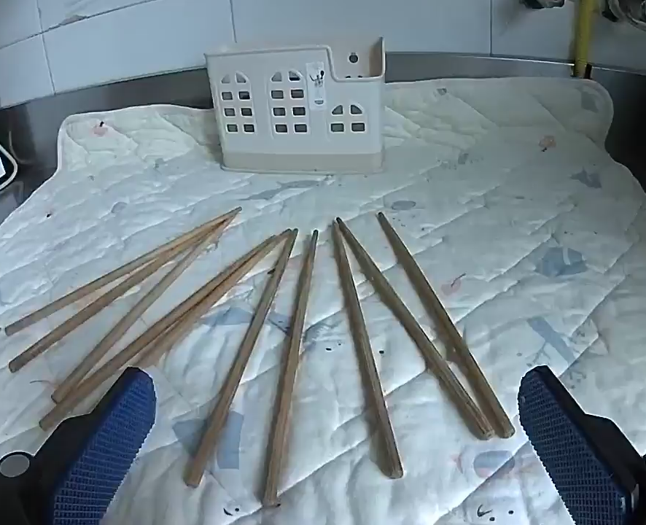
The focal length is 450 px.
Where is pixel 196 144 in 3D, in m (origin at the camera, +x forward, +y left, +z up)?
(0.584, 0.174, 0.160)

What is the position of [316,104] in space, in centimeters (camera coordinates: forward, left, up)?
(44.9, 0.8, 16.4)

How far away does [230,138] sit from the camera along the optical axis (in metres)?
0.500

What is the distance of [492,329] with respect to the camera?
0.889ft

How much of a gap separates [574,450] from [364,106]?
42.1cm

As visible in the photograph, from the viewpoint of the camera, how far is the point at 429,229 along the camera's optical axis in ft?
1.247

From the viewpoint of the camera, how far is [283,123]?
47.0cm

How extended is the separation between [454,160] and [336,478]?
15.84 inches

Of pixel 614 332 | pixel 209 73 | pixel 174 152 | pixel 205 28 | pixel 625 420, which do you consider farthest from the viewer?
pixel 174 152

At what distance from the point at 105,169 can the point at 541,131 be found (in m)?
0.591

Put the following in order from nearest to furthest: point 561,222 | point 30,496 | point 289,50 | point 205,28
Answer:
point 30,496 < point 561,222 < point 289,50 < point 205,28

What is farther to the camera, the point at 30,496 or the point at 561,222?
the point at 561,222

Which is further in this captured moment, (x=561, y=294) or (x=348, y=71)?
(x=348, y=71)

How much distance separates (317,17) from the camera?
0.507 meters

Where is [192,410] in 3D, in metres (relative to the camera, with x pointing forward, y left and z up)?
(0.241, 0.075, -0.085)

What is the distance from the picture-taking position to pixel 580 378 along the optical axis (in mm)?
227

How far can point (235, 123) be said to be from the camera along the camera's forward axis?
1.595 ft

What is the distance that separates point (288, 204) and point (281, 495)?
0.970ft

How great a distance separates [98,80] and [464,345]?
0.633 metres

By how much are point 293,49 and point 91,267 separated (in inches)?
11.32

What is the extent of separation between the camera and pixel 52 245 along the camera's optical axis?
40.9cm

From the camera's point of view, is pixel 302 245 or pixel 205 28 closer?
pixel 302 245

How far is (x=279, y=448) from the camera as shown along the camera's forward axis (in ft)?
0.703
